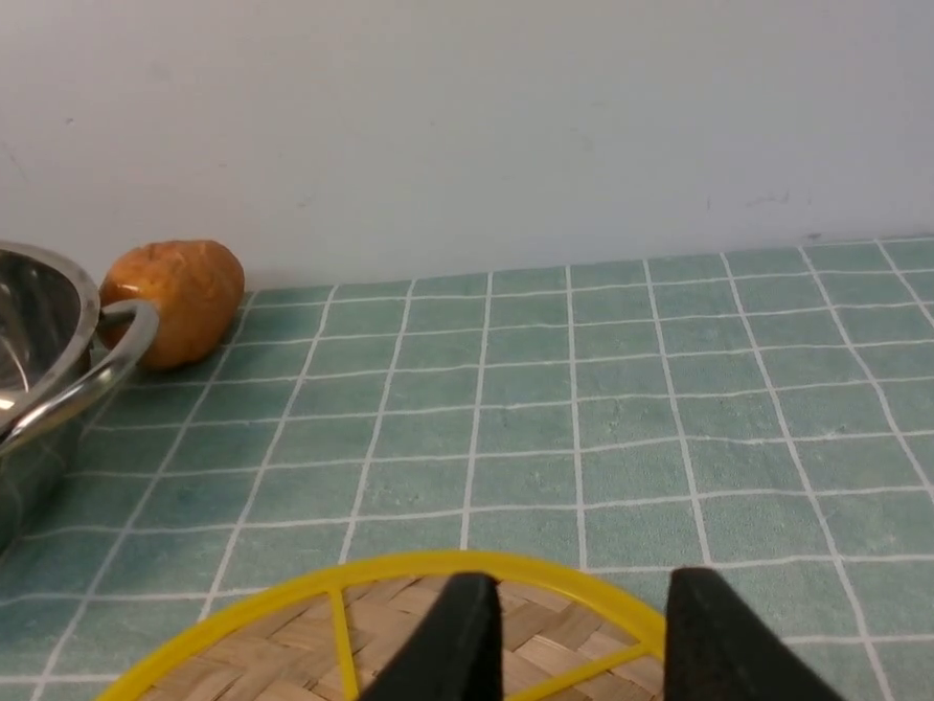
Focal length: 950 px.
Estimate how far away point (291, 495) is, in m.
0.38
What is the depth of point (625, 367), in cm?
43.4
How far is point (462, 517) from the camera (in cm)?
35.7
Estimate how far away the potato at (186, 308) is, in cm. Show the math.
Physical span ≈ 5.8 cm
Edge pixels: (146, 245), (213, 351)
Span in pixels = √((213 − 146)² + (351 − 245)²) = 125 px
Depth = focal length × physical span ÷ span in pixels = 950 × 5.8 ÷ 125 = 44.1 cm
